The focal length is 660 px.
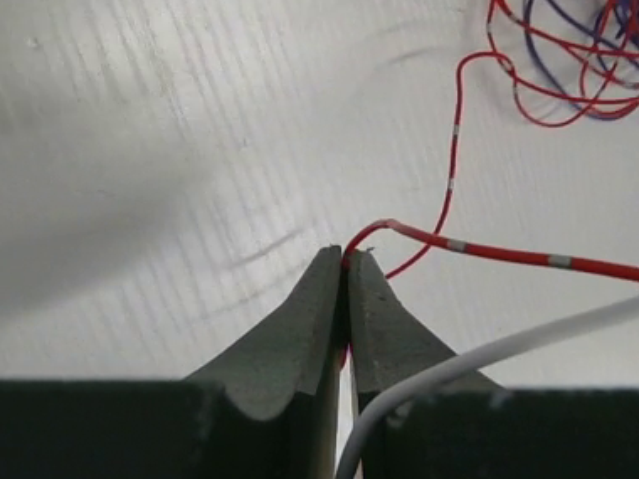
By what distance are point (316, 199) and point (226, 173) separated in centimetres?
3.1

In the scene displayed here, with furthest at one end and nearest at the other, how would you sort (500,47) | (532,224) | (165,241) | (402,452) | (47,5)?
1. (532,224)
2. (500,47)
3. (165,241)
4. (47,5)
5. (402,452)

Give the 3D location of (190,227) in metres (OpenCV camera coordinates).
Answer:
(-0.036, -0.004, 0.188)

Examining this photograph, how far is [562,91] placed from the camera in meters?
0.237

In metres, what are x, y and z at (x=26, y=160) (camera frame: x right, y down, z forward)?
(-0.072, -0.020, 0.165)

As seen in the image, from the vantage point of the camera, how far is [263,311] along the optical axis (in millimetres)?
206

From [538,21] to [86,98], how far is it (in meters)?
0.153

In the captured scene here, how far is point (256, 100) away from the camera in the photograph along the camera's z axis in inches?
7.35

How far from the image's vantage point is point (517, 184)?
23.9cm

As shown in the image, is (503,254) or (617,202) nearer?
(503,254)

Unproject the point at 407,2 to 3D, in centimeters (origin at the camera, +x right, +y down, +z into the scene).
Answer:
(2.7, -7.4, 20.0)

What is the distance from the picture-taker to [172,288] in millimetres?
191

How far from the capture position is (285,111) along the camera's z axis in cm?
19.1

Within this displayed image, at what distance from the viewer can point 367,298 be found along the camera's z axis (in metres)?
0.111

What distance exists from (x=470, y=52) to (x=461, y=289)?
8.4 centimetres

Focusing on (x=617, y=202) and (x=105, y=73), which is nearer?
(x=105, y=73)

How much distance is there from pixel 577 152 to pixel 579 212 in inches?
0.98

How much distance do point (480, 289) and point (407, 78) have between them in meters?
0.085

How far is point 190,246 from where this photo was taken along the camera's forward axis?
7.46 inches

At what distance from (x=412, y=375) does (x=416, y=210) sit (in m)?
0.145

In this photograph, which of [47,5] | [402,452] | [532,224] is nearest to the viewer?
[402,452]

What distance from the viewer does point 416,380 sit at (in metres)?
0.077

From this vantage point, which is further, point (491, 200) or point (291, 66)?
point (491, 200)
